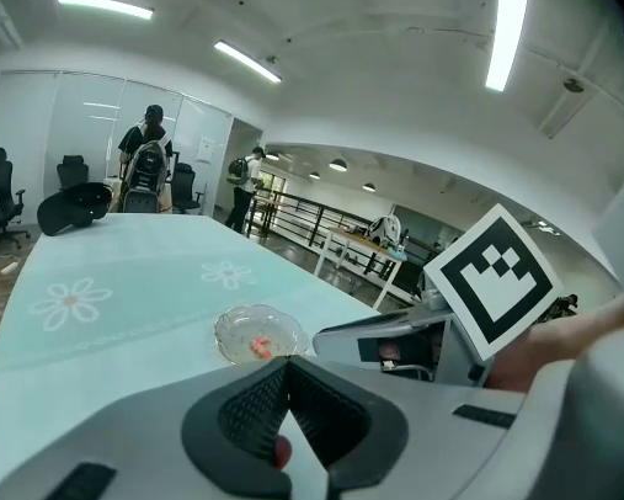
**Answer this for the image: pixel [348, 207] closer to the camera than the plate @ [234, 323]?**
No.

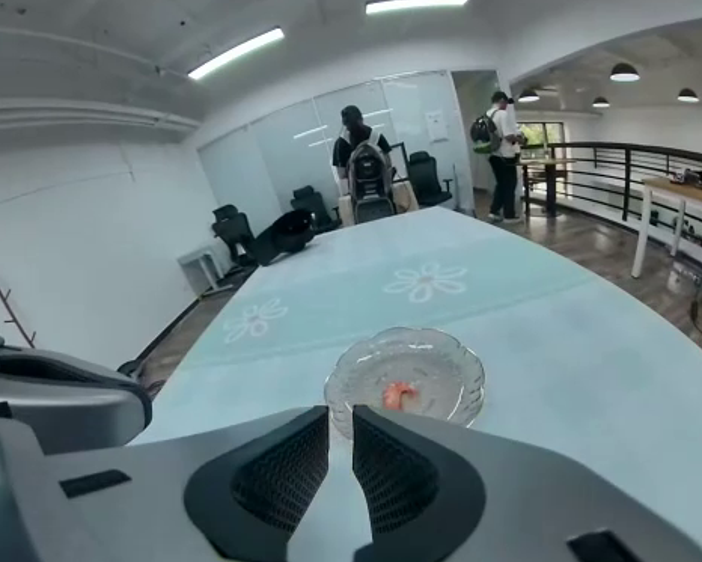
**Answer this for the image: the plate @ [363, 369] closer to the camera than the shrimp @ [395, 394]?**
No.

